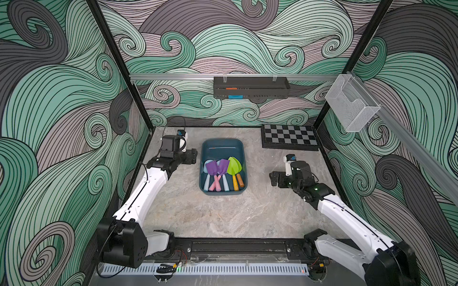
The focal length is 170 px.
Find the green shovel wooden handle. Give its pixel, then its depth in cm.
(238, 163), 102.2 cm
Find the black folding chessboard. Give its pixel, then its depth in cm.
(298, 137), 112.5 cm
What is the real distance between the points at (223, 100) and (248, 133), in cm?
28.5
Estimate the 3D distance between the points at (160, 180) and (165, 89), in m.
0.702
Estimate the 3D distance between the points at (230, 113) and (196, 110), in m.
0.230
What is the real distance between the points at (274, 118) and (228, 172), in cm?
53.7
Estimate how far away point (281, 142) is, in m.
1.098
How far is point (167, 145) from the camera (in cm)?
62.1
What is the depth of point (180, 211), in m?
0.861
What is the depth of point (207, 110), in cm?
117.3
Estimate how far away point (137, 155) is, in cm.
110.9
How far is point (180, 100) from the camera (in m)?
1.117
